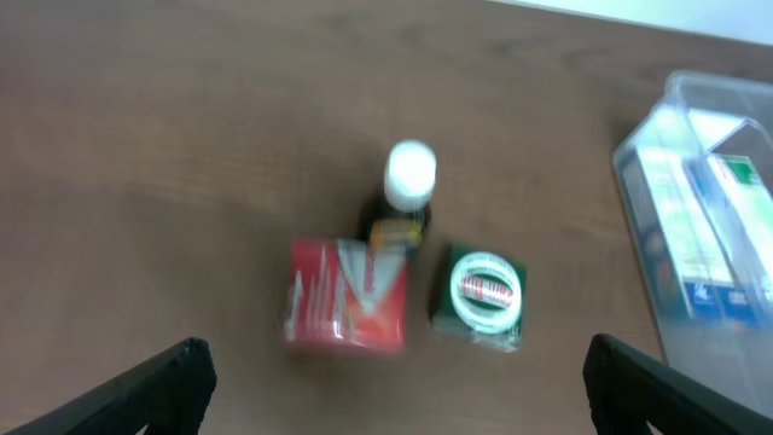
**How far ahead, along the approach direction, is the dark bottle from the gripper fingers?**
About 17 cm.

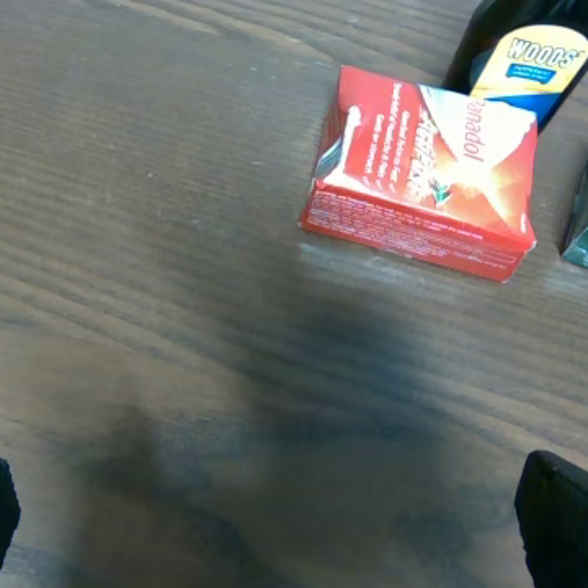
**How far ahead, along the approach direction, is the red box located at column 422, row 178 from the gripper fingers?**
About 13 cm.

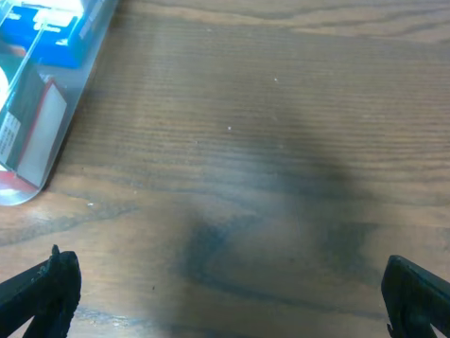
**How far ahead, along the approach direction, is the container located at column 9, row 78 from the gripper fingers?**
About 10 cm.

